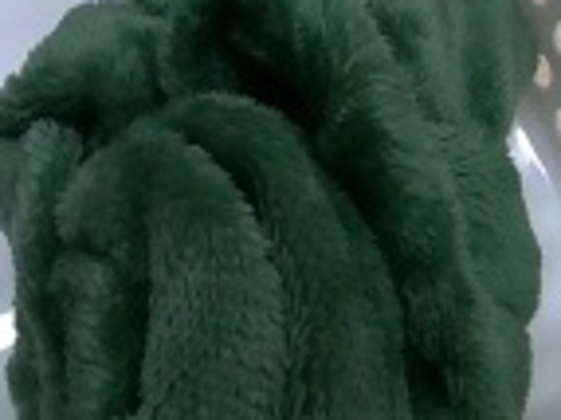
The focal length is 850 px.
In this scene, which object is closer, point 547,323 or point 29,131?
point 29,131

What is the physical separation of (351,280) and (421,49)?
0.069m

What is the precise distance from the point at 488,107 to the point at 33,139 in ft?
0.287

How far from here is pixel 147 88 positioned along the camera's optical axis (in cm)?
13.1

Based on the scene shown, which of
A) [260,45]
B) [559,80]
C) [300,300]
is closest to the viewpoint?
[300,300]

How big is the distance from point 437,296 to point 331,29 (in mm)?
41

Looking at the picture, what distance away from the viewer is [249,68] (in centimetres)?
13.1

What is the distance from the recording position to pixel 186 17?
128 millimetres

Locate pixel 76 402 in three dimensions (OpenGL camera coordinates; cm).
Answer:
(-2.4, -2.3, -9.9)

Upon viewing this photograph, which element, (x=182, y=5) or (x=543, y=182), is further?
(x=543, y=182)

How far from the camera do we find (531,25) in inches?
7.45

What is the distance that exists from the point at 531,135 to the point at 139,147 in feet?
0.393

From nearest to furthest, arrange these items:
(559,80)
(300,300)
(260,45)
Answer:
(300,300) < (260,45) < (559,80)

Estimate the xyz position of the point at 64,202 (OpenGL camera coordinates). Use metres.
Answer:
(-0.029, 0.001, -0.112)

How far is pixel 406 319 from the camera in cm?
12.6

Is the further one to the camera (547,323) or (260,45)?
(547,323)

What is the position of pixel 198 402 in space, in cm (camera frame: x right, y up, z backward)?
(-0.9, -2.1, -9.5)

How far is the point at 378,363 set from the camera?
10.7 cm

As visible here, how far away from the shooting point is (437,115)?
0.530ft

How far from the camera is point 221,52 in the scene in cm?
13.1

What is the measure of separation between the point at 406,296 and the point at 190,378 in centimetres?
4.2

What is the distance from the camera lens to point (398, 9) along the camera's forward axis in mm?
163
